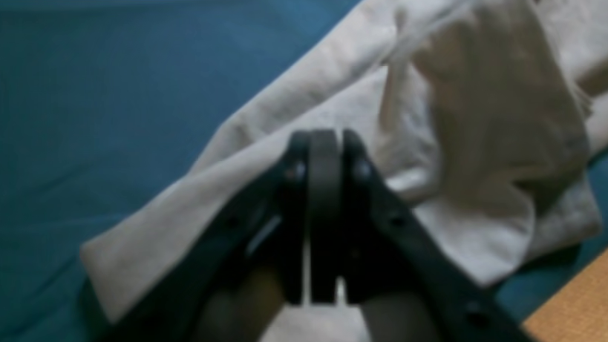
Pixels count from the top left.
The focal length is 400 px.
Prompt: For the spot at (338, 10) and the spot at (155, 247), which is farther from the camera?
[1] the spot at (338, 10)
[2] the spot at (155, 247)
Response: 1

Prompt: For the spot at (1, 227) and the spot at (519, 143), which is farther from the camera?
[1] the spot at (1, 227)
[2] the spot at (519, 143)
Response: 1

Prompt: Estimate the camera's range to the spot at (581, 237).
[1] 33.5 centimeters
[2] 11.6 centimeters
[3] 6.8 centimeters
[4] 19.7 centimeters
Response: 4

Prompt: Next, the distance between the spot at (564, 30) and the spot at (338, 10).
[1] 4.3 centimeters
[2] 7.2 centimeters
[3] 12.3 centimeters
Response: 3

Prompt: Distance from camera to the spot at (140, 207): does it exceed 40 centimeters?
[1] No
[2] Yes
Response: 1

